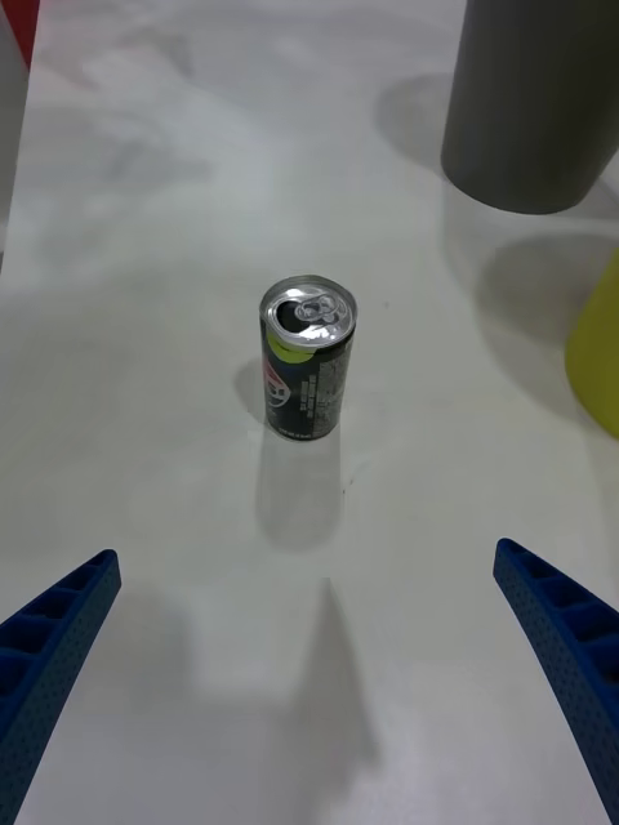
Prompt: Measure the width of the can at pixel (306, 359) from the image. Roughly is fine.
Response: about 5 cm

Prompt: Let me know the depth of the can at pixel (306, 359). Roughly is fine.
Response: about 26 cm

